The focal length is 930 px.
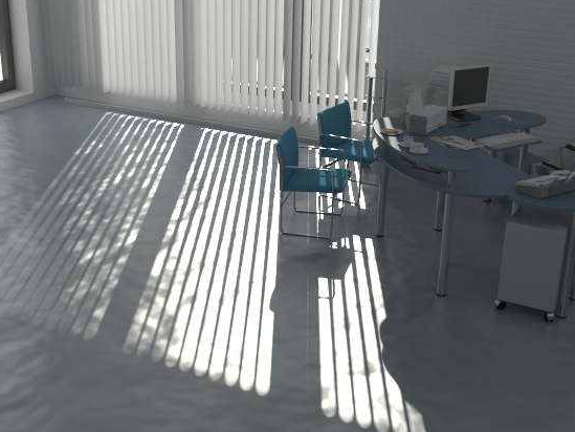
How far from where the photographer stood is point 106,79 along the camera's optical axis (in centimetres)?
1047

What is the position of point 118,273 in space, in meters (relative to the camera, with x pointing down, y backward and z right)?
(0.40, -6.39, -1.17)

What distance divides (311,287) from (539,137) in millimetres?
3128

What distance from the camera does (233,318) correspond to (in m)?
5.80

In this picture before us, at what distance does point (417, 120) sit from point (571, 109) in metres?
1.88

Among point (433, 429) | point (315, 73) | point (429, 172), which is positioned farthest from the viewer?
point (315, 73)

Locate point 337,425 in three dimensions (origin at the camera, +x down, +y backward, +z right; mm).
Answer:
(1069, -4737, 256)

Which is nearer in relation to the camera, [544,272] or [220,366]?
[220,366]

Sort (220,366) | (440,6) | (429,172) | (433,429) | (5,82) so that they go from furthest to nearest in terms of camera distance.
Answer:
(5,82), (440,6), (429,172), (220,366), (433,429)

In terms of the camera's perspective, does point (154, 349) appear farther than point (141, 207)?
No

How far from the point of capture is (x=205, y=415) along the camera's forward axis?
4.78 metres

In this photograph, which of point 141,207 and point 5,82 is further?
point 5,82

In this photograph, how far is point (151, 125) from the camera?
9.86 metres

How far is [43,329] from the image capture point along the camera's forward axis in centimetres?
560

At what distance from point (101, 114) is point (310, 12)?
268cm

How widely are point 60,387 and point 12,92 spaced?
6440 millimetres

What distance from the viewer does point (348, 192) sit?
26.3 feet

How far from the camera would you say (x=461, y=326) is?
5776mm

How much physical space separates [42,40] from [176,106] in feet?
6.06

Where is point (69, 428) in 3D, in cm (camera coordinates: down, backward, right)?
(107, -464, -110)

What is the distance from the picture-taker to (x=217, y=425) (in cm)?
470

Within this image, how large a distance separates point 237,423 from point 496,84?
15.5ft

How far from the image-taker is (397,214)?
24.8 feet
